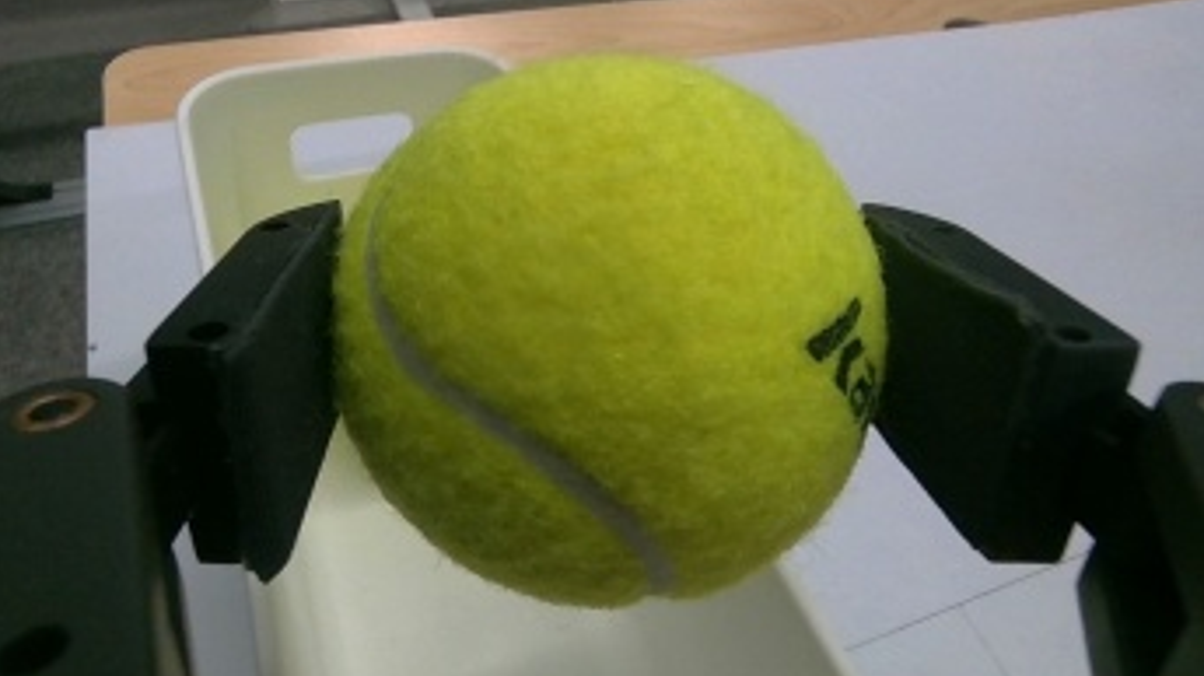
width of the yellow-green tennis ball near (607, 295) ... 5.4 centimetres.
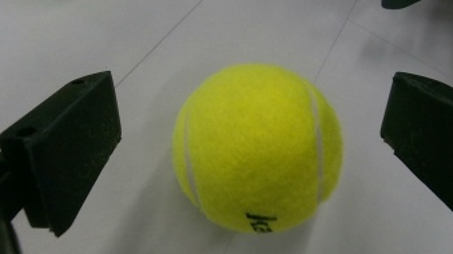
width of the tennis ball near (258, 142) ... 6.0 centimetres.
